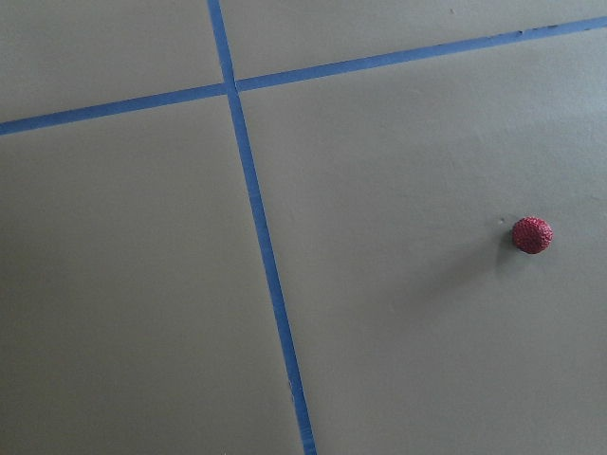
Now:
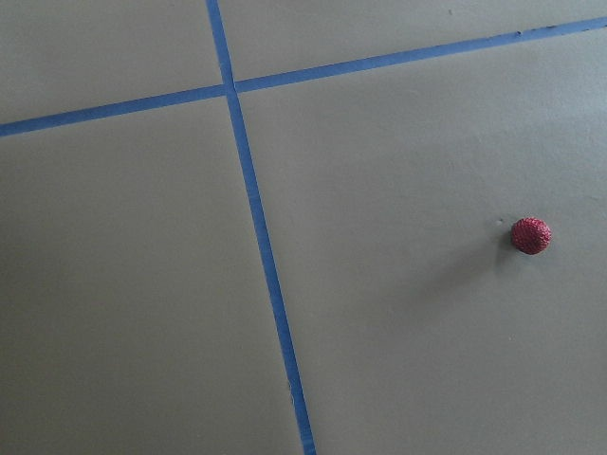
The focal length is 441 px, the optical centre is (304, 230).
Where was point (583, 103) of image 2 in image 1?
[584, 103]
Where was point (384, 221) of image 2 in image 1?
[385, 220]
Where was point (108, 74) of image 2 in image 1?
[109, 72]
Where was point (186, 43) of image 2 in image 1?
[187, 41]
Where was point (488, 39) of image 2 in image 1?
[490, 38]
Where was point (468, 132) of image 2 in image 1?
[469, 131]
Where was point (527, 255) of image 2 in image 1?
[528, 254]
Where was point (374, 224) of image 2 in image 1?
[375, 223]
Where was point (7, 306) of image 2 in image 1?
[7, 305]
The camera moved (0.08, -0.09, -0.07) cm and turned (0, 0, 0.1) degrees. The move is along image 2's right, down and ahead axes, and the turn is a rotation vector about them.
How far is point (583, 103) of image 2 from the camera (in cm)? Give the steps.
Match in image 1: (584, 103)
Lens distortion: small
Without the rotation = (584, 103) rotated by (0, 0, -0.1) degrees = (584, 103)
Disparity in x = 584 − 583 = 1 px, too small to triangulate
Depth ≈ 39.9 cm
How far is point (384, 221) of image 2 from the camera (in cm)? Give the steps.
Match in image 1: (385, 220)
Lens distortion: small
Without the rotation = (385, 220) rotated by (0, 0, -0.1) degrees = (385, 220)
Disparity in x = 385 − 384 = 1 px, too small to triangulate
Depth ≈ 37.6 cm
